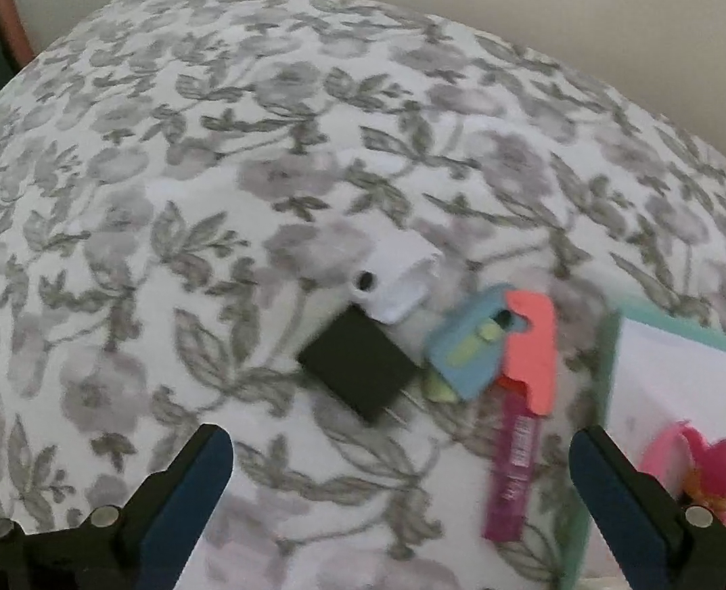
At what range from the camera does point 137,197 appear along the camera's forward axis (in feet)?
0.92

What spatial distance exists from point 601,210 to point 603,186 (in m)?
0.03

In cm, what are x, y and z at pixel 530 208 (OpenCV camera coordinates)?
(11.7, -6.2, 27.2)

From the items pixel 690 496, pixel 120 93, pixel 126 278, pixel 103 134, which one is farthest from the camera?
pixel 120 93

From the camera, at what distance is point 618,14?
0.986 ft

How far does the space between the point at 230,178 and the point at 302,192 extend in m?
0.06

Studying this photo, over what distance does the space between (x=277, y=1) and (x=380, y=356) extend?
0.47 meters

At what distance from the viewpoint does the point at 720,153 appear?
33.8 cm

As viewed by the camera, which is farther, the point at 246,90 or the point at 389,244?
the point at 246,90

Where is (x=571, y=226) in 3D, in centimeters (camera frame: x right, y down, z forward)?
(14.7, -5.0, 26.6)

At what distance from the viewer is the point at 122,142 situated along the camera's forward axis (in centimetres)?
31.1

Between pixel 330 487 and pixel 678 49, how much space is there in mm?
513

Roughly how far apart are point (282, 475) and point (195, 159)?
0.781 ft

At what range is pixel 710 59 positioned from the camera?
0.888 ft

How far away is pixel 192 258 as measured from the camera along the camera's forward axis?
10.08 inches

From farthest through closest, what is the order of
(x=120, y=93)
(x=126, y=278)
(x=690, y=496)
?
(x=120, y=93) → (x=126, y=278) → (x=690, y=496)

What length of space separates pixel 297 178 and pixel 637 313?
23.9 cm

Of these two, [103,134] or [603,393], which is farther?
[103,134]

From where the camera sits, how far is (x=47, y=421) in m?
0.21

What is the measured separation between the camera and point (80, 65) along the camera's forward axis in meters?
0.39

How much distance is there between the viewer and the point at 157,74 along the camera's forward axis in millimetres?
356

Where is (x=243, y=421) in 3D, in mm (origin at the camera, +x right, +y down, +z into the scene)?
(-66, 68, 212)

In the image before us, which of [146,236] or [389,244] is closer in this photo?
[389,244]
